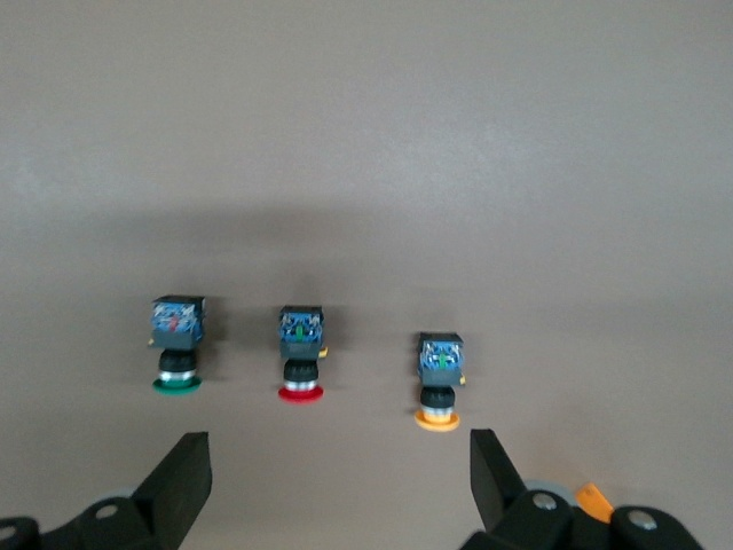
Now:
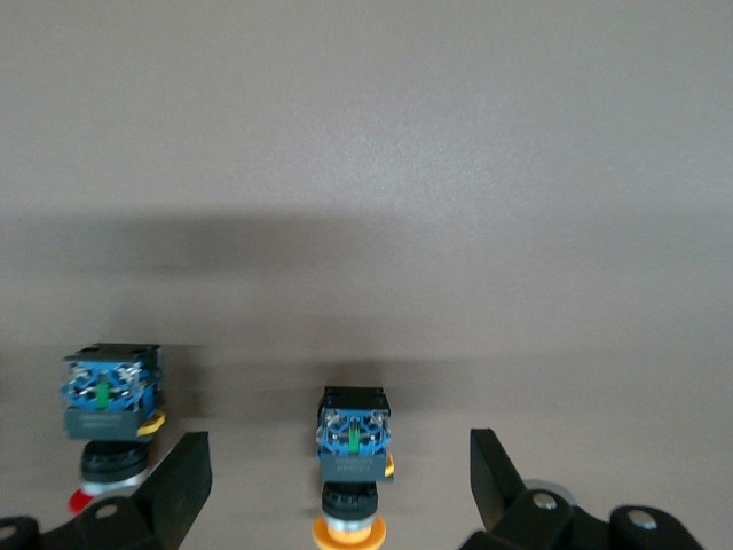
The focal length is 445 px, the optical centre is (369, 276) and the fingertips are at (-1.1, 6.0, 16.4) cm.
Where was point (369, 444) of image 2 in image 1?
[450, 363]
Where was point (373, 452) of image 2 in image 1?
[453, 368]
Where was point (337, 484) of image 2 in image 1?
[430, 387]
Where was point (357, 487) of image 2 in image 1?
[443, 389]
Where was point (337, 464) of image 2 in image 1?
[432, 375]
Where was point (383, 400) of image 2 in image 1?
[457, 337]
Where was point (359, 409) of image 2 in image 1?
[444, 341]
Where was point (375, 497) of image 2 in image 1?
[453, 396]
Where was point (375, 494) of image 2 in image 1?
[453, 393]
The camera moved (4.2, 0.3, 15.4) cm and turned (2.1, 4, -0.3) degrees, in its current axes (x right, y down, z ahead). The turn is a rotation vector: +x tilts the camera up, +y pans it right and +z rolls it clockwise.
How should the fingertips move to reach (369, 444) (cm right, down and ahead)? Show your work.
Same point in image 1: (450, 363)
Lens distortion: small
With the camera's turn undone = (450, 363) rotated by (-2.1, -4, 0.3) degrees = (418, 379)
Shift in y = 379 − 444 = -65 px
Pixels from centre = 379 − 276 = 103 px
Depth = (focal length × move down − pixels from centre × move ahead) ÷ shift = (445 × 0.3 − 103 × 15.4) ÷ (-65) = (133.5 − 1586.2) ÷ (-65) = -1452.7 ÷ (-65) = 22.3 cm
Right of the camera = (x − centre x) × depth ÷ focal length = (369 − 369) × 22.3 ÷ 445 = 0.0 cm
Down from the camera = (y − centre y) × depth ÷ focal length = (444 − 276) × 22.3 ÷ 445 = 8.4 cm
From the fingertips = (right, down, depth) − fingertips = (0.0, 8.4, 22.3) − (-1.1, 6.0, 16.4) = (1.1, 2.4, 5.9) cm
Would the fingertips close on that exact spot? no
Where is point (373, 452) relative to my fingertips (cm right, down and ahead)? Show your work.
Same point in image 1: (453, 368)
Lens distortion: small
With the camera's turn undone = (453, 368) rotated by (-2.1, -4, 0.3) degrees = (421, 384)
Shift in y = 384 − 452 = -68 px
Pixels from centre = 384 − 276 = 108 px
Depth = (focal length × move down − pixels from centre × move ahead) ÷ shift = (445 × 0.3 − 108 × 15.4) ÷ (-68) = (133.5 − 1663.2) ÷ (-68) = -1529.7 ÷ (-68) = 22.5 cm
Right of the camera = (x − centre x) × depth ÷ focal length = (373 − 369) × 22.5 ÷ 445 = 0.2 cm
Down from the camera = (y − centre y) × depth ÷ focal length = (452 − 276) × 22.5 ÷ 445 = 8.9 cm
From the fingertips = (right, down, depth) − fingertips = (0.2, 8.9, 22.5) − (-1.1, 6.0, 16.4) = (1.3, 2.9, 6.1) cm
Would the fingertips close on that exact spot? no
